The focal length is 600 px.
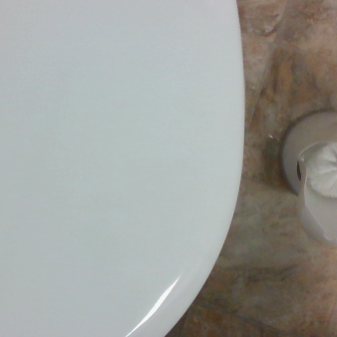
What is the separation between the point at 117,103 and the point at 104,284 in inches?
4.90

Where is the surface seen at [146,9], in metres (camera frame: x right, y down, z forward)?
(-0.016, -0.111, 0.421)

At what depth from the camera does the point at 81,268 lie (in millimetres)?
408

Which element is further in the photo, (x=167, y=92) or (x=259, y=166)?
(x=259, y=166)

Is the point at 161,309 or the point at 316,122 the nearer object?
the point at 161,309

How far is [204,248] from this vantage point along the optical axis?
1.385 ft

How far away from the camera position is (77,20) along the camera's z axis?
1.368 feet

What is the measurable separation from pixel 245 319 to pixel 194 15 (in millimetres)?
562

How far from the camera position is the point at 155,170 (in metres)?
0.415

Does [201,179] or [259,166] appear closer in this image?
[201,179]

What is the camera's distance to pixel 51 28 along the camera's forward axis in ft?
1.363

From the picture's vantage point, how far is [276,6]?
84.3 cm

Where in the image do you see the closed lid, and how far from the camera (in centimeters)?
(21, 151), 41.0 centimeters

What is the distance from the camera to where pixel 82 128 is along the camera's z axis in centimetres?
41.2

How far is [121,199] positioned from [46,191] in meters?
0.052

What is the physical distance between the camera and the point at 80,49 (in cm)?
41.5

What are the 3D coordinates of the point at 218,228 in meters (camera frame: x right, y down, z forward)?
(0.035, 0.041, 0.428)

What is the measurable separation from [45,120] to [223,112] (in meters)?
0.124
